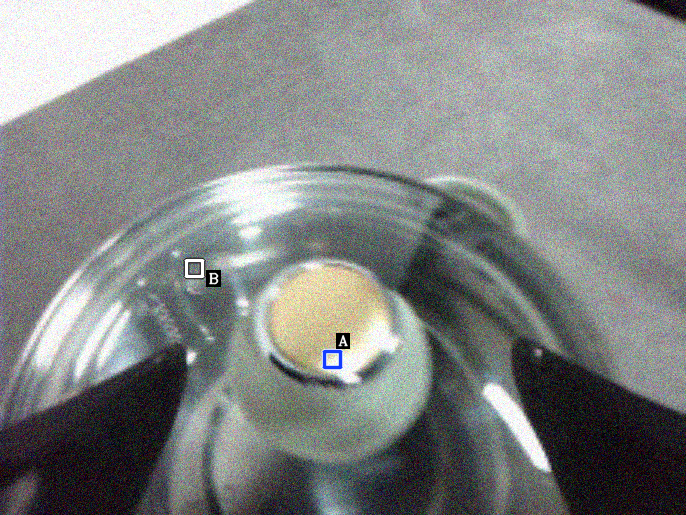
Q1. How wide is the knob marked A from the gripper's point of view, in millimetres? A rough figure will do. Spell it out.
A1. Sixty-seven millimetres

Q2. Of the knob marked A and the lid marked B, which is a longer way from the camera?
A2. The lid

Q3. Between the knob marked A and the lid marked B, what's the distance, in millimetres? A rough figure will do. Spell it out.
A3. One hundred nineteen millimetres

